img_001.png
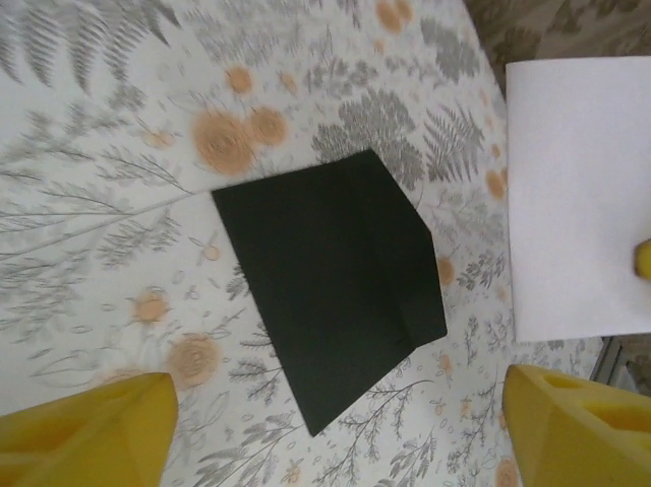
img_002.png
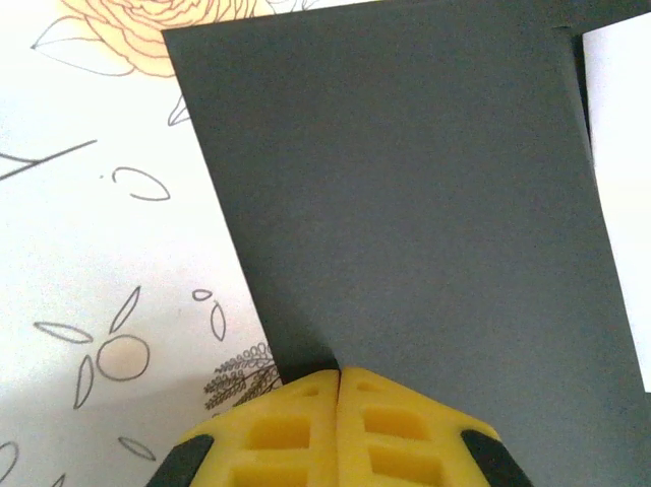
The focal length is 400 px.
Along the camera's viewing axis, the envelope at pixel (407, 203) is 10 centimeters out.
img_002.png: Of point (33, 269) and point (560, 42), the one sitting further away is point (560, 42).
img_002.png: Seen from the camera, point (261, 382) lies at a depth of 9 centimeters.
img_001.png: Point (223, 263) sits 25 centimeters from the camera.
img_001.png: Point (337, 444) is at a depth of 27 centimeters.
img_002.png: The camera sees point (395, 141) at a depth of 10 centimeters.
